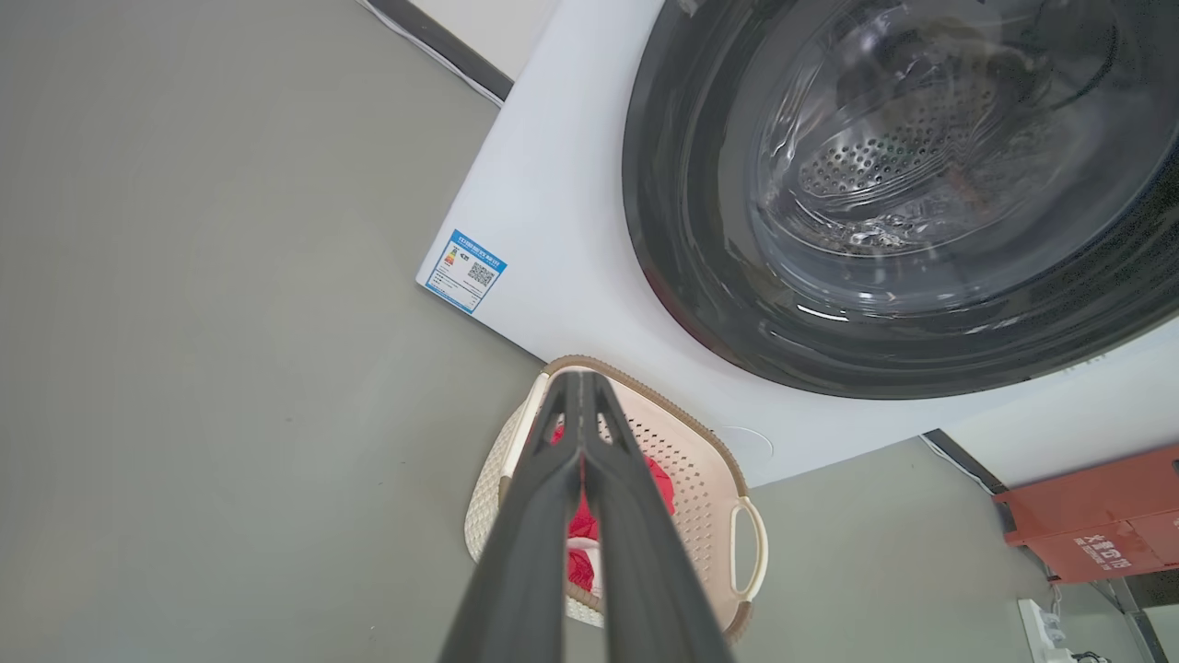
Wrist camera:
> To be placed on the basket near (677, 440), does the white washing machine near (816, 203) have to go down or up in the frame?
down
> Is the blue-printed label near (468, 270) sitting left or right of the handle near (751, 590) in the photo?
left
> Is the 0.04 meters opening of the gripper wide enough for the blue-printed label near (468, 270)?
no
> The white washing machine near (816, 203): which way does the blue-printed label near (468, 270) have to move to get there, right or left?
right
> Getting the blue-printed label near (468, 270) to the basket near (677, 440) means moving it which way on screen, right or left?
right
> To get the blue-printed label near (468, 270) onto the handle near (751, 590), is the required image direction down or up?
down
